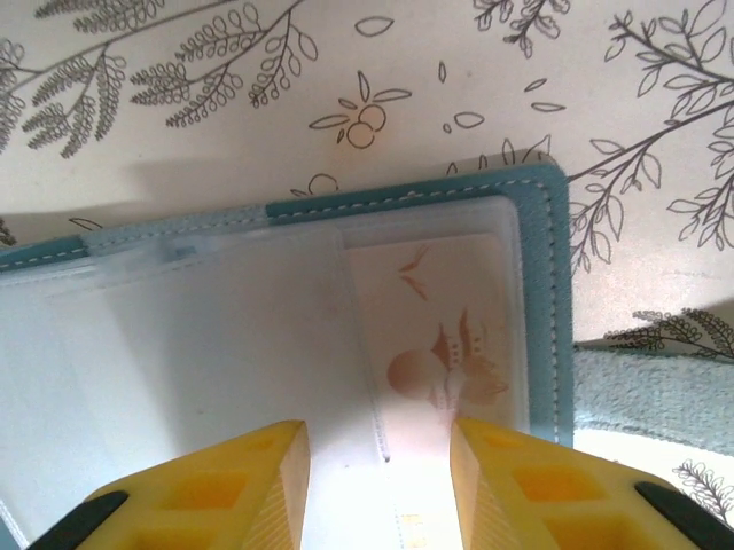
[request] depth of the pale pinkish credit card at (442,332)
Use cm. Tell me briefly.
[reply] About 9.4 cm.
[request] What distance is point (41,28) from the camera at (cm)? Tell me briefly.
[reply] Roughly 8.5 cm.
[request] How much extra distance from the camera does point (350,398) have compared with point (555,25) (cm)? Tell me briefly.
[reply] Approximately 2.5 cm.
[request] What's the camera's distance to point (584,107) (cm)? Tell me briefly.
[reply] Roughly 8.0 cm from the viewpoint.
